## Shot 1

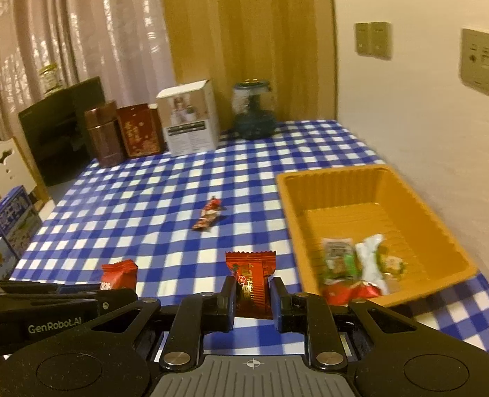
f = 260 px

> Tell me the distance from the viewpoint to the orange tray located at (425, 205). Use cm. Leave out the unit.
32.1
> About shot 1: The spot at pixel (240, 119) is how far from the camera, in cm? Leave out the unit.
73.5
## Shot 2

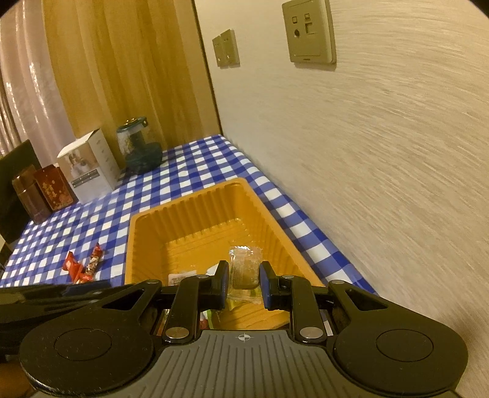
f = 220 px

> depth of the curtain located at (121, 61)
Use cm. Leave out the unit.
54.3
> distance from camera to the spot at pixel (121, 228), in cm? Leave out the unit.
47.5
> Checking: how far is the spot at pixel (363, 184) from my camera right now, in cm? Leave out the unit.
23.0
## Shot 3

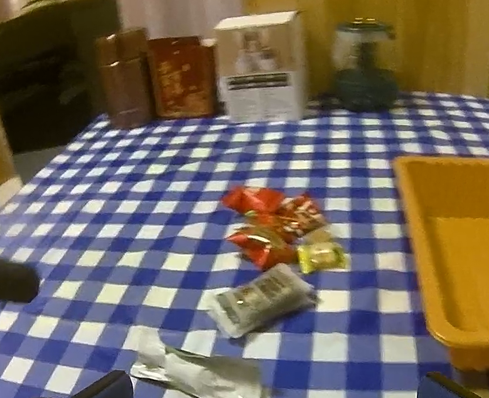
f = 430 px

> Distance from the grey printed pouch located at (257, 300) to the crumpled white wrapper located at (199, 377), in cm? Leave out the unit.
8.7
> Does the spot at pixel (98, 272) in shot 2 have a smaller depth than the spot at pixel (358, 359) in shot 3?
no
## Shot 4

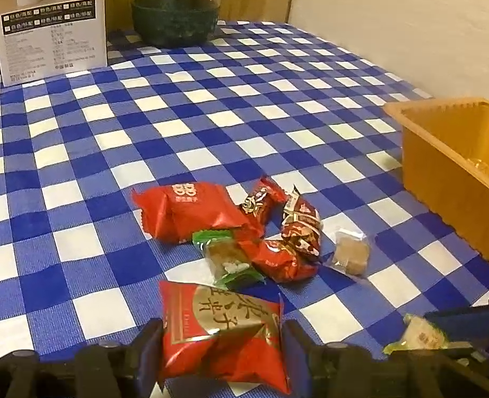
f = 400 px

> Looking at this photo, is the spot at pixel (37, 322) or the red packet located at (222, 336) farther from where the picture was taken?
spot at pixel (37, 322)
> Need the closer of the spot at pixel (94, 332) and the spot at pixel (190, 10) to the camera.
spot at pixel (94, 332)
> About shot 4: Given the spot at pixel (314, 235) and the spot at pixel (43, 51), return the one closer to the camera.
spot at pixel (314, 235)
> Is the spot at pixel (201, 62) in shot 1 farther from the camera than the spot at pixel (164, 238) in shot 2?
yes
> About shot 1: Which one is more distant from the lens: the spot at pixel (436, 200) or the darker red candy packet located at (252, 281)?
spot at pixel (436, 200)
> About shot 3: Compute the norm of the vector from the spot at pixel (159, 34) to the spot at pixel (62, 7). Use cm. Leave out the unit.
81.2
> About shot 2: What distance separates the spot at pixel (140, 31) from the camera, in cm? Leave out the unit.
50.7
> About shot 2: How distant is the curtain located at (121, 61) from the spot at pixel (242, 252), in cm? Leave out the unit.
75.3
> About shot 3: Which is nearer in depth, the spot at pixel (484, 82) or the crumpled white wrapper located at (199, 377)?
crumpled white wrapper located at (199, 377)
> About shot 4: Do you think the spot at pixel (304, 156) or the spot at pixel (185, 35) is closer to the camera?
spot at pixel (304, 156)
